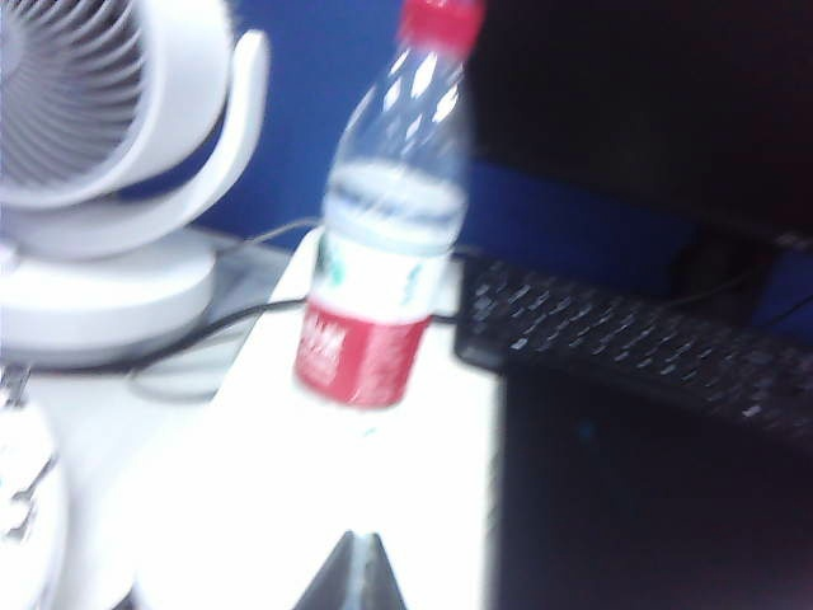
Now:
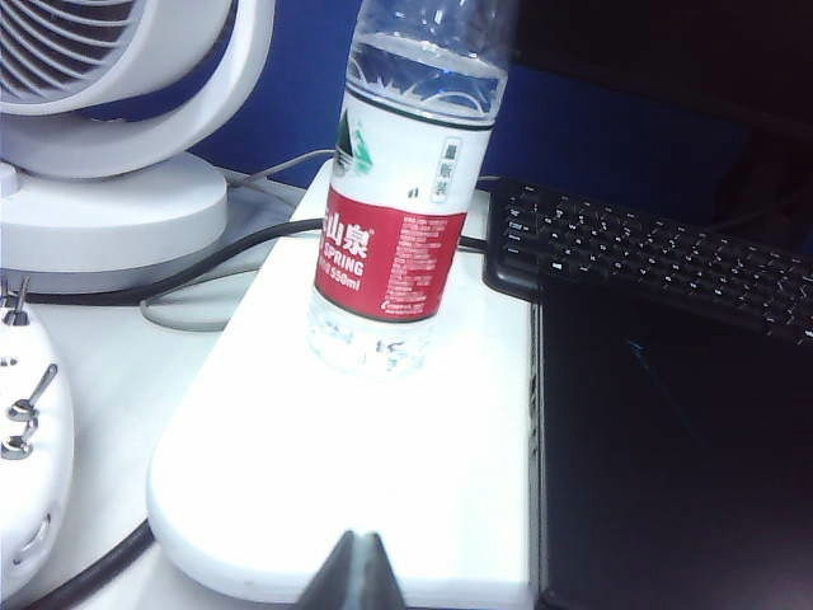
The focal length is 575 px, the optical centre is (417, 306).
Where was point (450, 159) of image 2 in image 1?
[412, 277]
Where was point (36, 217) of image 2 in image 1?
[35, 297]
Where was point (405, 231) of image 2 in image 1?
[373, 337]
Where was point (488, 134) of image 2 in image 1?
[447, 253]
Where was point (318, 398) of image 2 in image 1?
[290, 480]
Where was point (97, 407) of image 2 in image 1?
[83, 480]
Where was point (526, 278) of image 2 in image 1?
[489, 357]
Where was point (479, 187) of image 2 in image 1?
[452, 259]
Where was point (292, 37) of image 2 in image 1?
[281, 120]
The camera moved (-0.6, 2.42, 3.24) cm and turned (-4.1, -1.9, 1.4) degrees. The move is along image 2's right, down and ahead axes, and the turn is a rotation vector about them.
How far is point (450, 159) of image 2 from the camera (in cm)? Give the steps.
In image 1: (412, 277)
Lens distortion: small
Without the rotation = (412, 277) rotated by (4.1, 1.9, -1.4) degrees = (430, 235)
Parallax in y = 235 - 159 = 76 px
Pixels from centre = 235 - 306 = -71 px
Depth = (focal length * move down - pixels from centre * move ahead) / parallax = (575 * 2.42 - (-71) * 3.24) / 76 = (1391.5 - (-230.04)) / 76 = 1621.54 / 76 = 21.3 cm
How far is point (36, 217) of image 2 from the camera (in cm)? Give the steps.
In image 1: (35, 297)
Lens distortion: small
Without the rotation = (35, 297) rotated by (4.1, 1.9, -1.4) degrees = (60, 265)
Parallax in y = 265 - 217 = 48 px
Pixels from centre = 265 - 306 = -41 px
Depth = (focal length * move down - pixels from centre * move ahead) / parallax = (575 * 2.42 - (-41) * 3.24) / 48 = (1391.5 - (-132.84)) / 48 = 1524.34 / 48 = 31.8 cm
